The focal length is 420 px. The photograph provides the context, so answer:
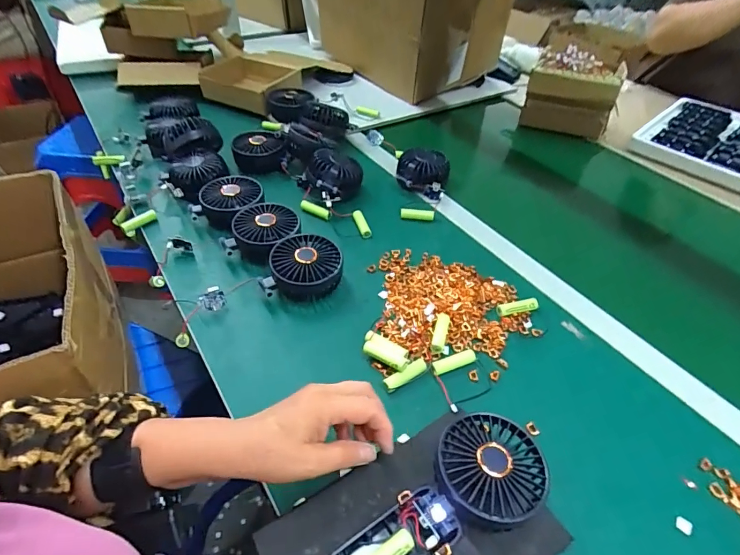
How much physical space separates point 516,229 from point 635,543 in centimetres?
79.1

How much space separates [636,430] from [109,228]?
1.585 metres

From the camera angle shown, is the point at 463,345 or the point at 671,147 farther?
the point at 671,147

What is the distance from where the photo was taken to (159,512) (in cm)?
31.6

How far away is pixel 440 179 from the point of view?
0.678 metres

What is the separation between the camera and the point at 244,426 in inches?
12.50

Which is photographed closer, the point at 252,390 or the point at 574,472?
the point at 574,472

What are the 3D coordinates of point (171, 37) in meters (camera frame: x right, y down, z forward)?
(-0.377, -0.456, 0.808)

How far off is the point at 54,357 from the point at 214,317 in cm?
15.1

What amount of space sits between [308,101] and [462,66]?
0.385 m

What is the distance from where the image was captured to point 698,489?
0.379 m

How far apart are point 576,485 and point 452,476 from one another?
0.137 meters

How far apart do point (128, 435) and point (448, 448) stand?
0.806ft

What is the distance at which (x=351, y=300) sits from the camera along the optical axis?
508 millimetres

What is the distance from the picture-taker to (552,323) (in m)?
0.501

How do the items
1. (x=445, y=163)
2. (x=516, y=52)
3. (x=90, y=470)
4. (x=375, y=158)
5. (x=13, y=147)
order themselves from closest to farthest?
1. (x=90, y=470)
2. (x=445, y=163)
3. (x=375, y=158)
4. (x=516, y=52)
5. (x=13, y=147)

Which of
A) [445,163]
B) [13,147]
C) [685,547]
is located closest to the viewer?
[685,547]

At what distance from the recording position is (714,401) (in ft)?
1.490

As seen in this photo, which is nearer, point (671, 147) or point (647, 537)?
point (647, 537)

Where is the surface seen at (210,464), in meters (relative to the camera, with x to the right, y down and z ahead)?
(-0.113, 0.133, 0.302)

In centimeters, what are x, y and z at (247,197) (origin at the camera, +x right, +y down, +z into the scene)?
(-17.0, -11.1, 59.1)

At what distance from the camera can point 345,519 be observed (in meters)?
0.323

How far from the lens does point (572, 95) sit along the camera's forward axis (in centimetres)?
81.6
